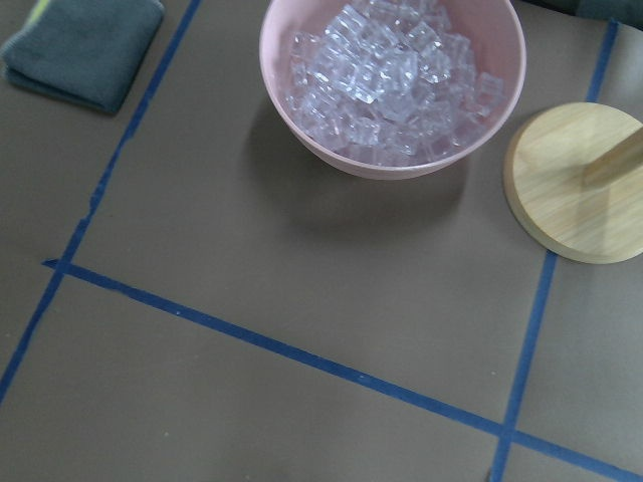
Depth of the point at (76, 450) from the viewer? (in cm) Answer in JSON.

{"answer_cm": 37.5}

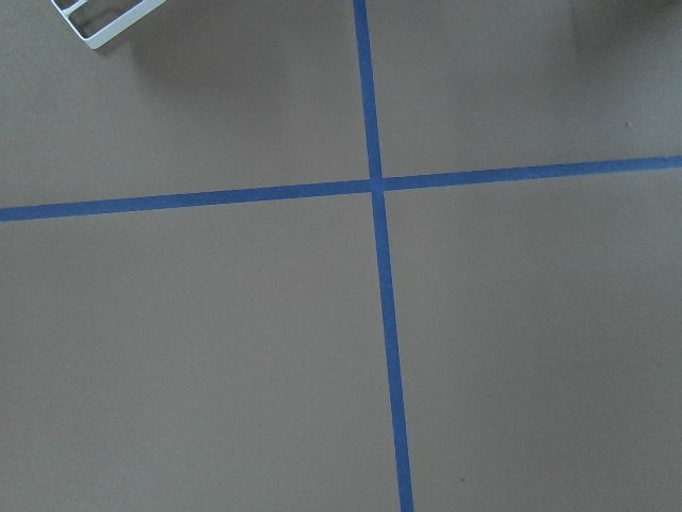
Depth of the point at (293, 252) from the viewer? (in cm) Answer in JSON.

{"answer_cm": 36.9}

